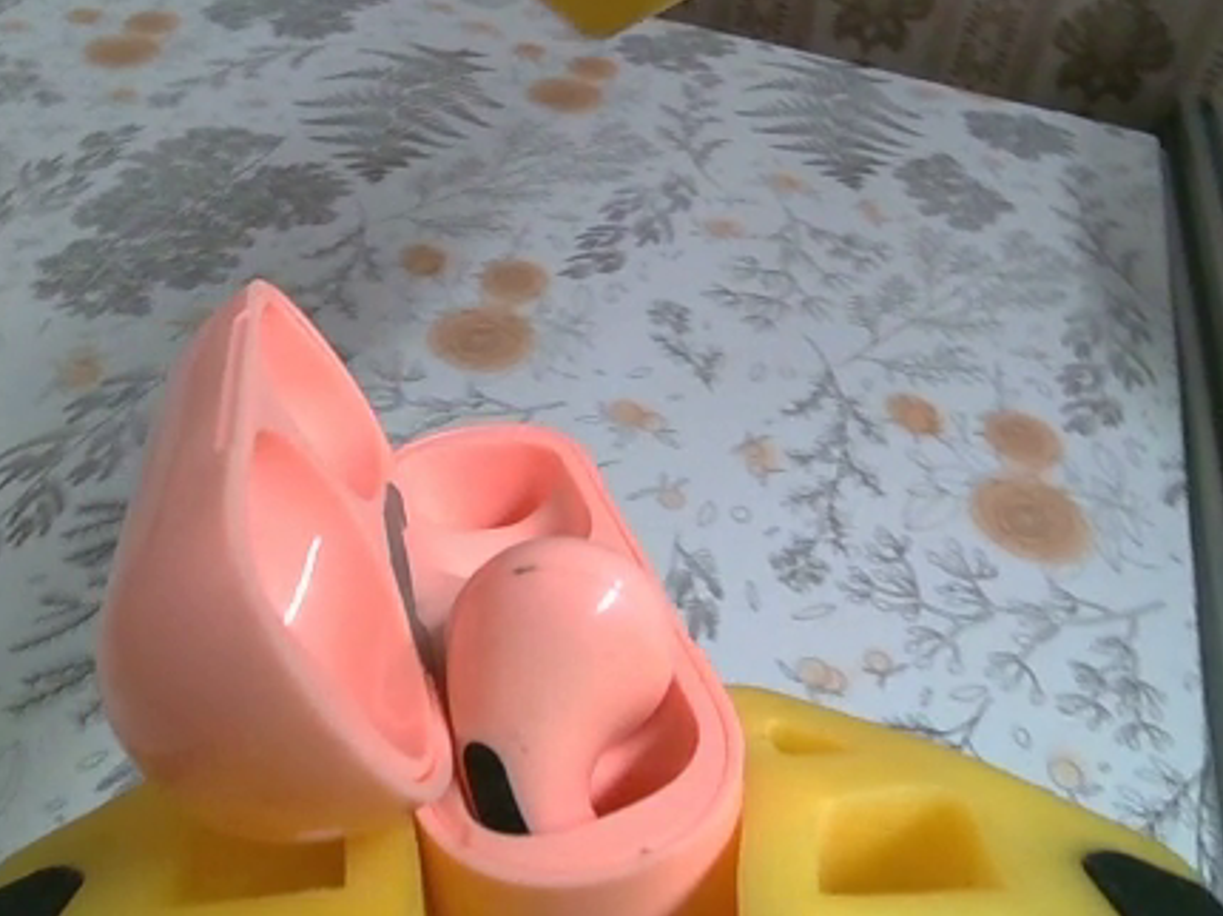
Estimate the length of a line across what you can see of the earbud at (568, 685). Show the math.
Actual size ≈ 1.4 cm
Edge pixels: (445, 685), (669, 685)
Size in the image = 669 - 445 = 224 px
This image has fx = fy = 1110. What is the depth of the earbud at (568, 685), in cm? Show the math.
Depth = focal length * actual size / size in the image = 1110 * 1.4 / 224 = 6.9 cm
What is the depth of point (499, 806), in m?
0.07
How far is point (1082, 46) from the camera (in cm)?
66.7
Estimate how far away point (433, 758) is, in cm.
6.4
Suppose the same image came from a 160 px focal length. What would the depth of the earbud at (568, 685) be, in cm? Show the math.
Depth = focal length * actual size / size in the image = 160 * 1.4 / 224 = 1.0 cm
